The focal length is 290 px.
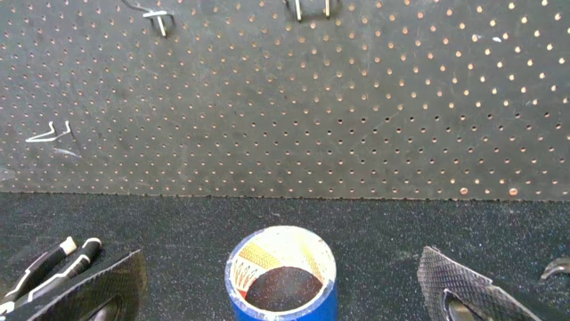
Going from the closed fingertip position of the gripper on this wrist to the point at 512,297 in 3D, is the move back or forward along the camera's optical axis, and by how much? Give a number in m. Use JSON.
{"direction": "back", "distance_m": 0.033}

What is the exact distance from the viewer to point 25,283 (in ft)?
0.95

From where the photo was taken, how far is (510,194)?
32.8cm

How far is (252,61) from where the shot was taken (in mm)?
318

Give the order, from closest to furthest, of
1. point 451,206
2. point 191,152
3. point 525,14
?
point 525,14, point 451,206, point 191,152

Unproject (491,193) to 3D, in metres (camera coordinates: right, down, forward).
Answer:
(0.238, 0.034, 0.331)

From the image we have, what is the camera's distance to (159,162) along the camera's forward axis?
0.40 m

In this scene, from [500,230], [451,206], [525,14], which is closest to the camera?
[525,14]

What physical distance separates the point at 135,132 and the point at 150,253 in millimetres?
164

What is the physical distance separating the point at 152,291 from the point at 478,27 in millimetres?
395

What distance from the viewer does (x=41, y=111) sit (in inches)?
15.95

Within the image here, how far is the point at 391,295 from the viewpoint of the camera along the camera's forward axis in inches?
9.85

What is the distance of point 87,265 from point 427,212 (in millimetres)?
386

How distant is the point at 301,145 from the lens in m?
0.35

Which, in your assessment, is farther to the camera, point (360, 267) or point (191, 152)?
point (191, 152)

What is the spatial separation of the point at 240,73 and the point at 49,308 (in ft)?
0.97

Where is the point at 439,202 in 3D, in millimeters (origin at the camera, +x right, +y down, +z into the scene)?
(185, 47, 344)

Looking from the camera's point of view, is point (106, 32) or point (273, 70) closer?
point (273, 70)

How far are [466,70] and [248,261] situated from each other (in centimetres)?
27.6

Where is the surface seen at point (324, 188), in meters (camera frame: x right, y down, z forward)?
(0.052, 0.032, 0.371)

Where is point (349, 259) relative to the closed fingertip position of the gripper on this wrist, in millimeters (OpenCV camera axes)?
(65, 64, 190)

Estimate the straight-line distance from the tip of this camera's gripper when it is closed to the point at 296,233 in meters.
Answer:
0.16

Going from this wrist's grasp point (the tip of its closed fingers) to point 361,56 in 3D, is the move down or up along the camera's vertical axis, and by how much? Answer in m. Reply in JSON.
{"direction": "up", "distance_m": 0.139}

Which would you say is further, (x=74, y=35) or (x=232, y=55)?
(x=74, y=35)

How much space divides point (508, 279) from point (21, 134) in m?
0.62

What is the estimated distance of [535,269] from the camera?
0.838ft

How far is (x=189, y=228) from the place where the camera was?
0.36 meters
